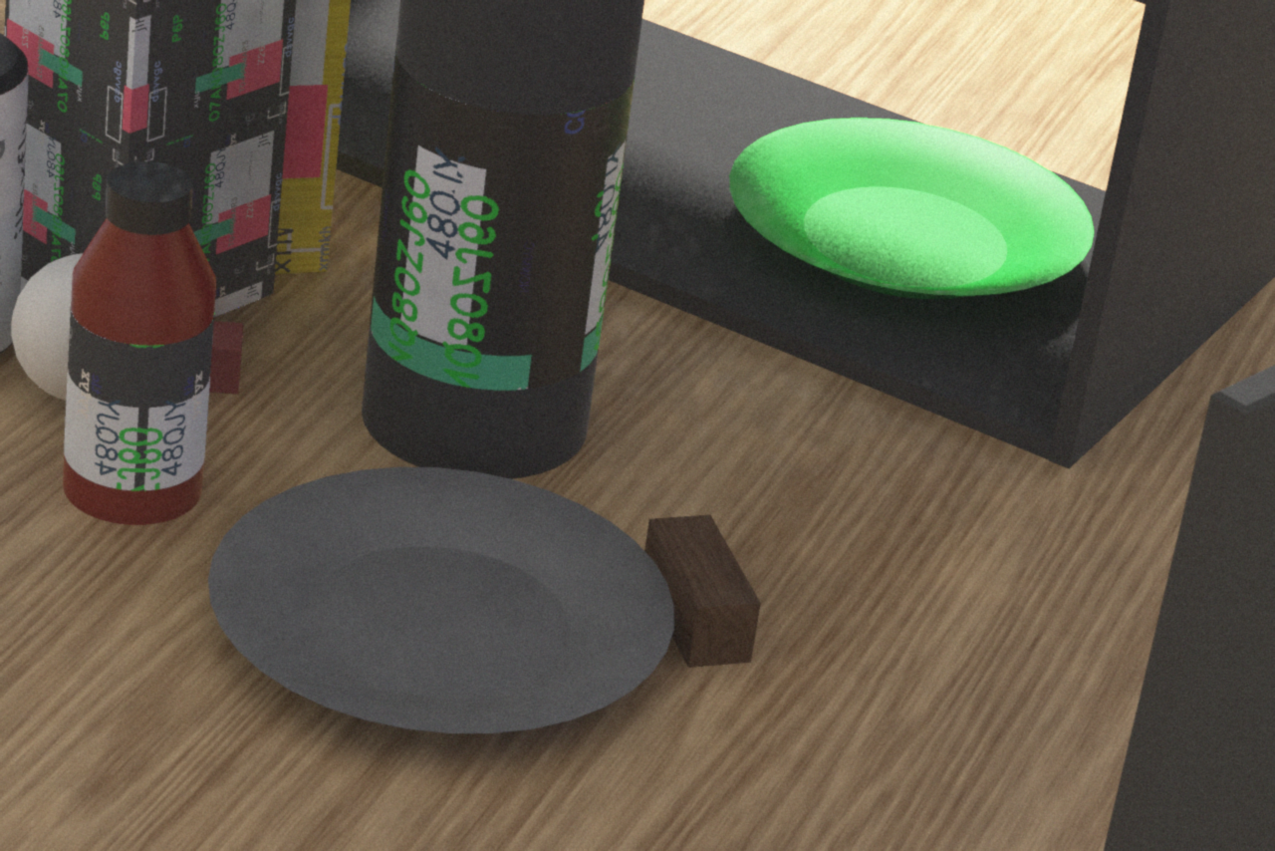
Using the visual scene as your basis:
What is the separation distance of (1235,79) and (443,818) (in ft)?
1.527

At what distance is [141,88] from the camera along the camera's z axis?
1360 mm

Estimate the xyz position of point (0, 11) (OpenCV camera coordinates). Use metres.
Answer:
(-0.291, -0.189, 1.662)

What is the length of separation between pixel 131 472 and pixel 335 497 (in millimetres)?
75

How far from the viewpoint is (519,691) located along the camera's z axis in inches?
49.20

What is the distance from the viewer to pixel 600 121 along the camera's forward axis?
1.309 metres

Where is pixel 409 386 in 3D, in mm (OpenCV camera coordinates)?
(-85, -15, 1361)

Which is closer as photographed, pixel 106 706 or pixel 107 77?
pixel 106 706

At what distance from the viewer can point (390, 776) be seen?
1210mm

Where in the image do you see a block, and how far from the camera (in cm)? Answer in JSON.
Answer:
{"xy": [704, 591], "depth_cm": 128.0}

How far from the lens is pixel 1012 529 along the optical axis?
1388mm

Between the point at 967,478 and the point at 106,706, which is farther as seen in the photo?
the point at 967,478

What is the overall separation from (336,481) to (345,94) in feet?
1.077

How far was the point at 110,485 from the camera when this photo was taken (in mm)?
1310

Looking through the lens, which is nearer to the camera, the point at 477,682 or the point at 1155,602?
the point at 477,682

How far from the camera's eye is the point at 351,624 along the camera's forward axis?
1275 millimetres

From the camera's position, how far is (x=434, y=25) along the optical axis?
1.288m

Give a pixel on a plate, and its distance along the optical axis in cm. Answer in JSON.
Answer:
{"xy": [910, 207], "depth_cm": 157.7}

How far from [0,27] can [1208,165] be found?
56.0 centimetres
